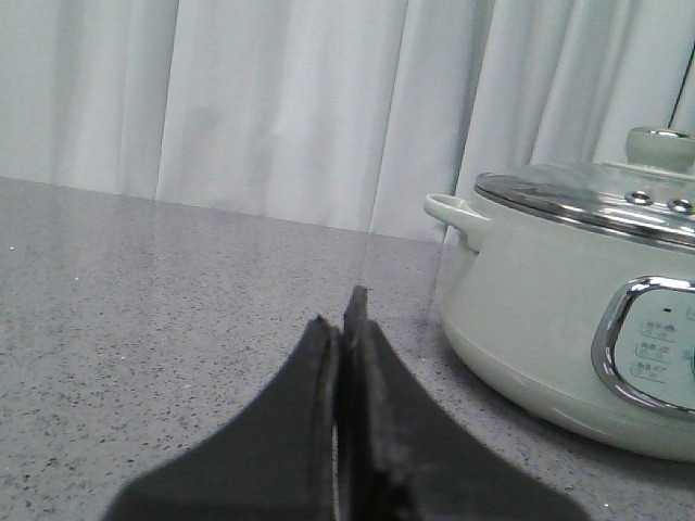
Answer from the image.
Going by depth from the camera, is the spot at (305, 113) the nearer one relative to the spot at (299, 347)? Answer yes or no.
no

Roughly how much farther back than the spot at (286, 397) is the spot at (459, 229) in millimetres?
Just about 282 millimeters.

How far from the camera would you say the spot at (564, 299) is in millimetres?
The camera is 306 millimeters from the spot at (564, 299).

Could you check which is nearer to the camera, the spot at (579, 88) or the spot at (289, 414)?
Looks like the spot at (289, 414).

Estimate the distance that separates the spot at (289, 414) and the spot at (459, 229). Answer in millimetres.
Straight line: 302 millimeters.

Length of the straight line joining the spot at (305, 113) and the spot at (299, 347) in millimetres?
Around 678 millimeters, point to point.

